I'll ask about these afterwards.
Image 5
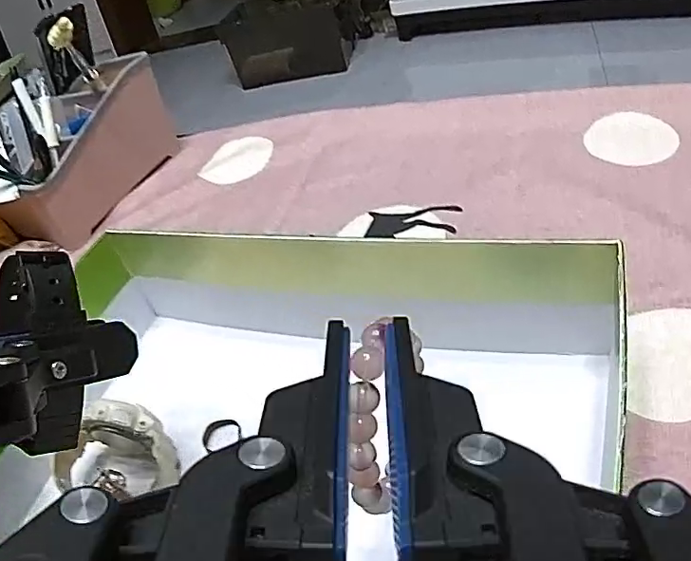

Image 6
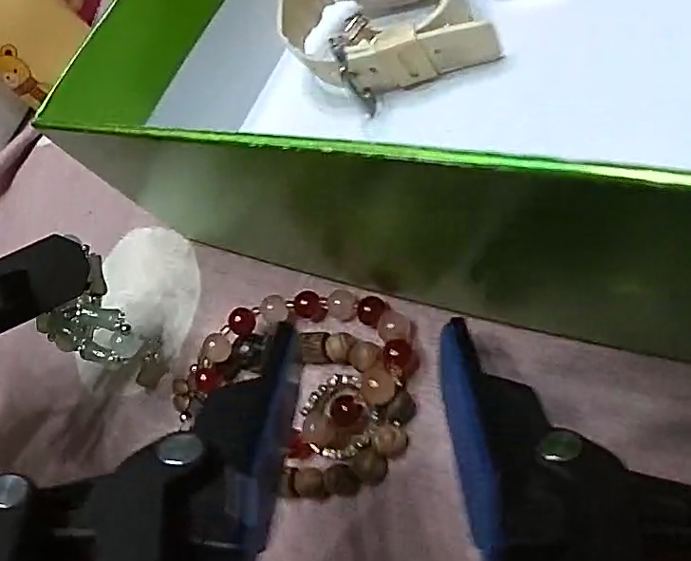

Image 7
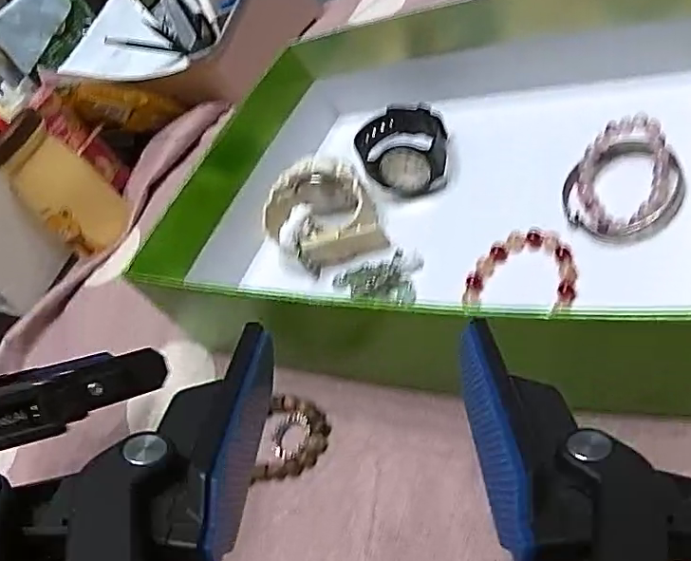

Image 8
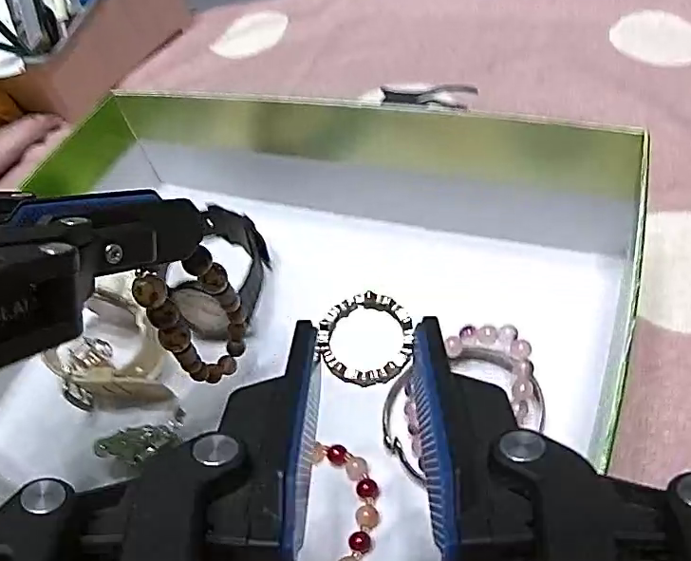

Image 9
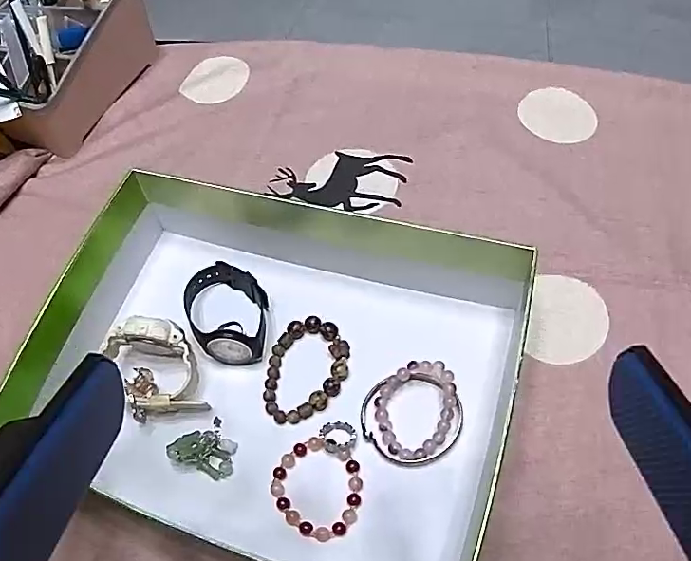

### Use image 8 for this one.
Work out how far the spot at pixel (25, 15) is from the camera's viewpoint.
413 mm

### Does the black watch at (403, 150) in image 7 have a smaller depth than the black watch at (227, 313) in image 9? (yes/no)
yes

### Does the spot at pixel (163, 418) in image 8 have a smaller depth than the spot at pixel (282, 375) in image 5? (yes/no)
yes

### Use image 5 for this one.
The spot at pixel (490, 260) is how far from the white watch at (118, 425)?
186 mm

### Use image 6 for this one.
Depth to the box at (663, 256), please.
68 mm

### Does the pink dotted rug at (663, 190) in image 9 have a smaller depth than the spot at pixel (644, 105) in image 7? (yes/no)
no

